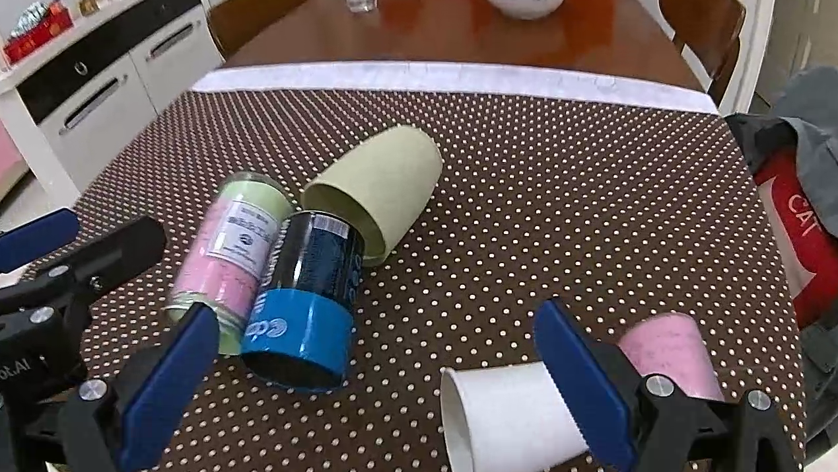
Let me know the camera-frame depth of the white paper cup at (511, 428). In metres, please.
The depth is 0.149 metres.

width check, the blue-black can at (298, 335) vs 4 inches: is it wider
no

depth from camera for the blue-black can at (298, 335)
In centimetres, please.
The blue-black can at (298, 335) sits about 20.8 centimetres away.

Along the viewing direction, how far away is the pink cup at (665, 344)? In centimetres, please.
Roughly 16.6 centimetres from the viewpoint.

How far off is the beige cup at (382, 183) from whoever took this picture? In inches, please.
Close to 11.0 inches.

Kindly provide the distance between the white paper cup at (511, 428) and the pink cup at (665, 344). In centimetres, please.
I get 10.0 centimetres.

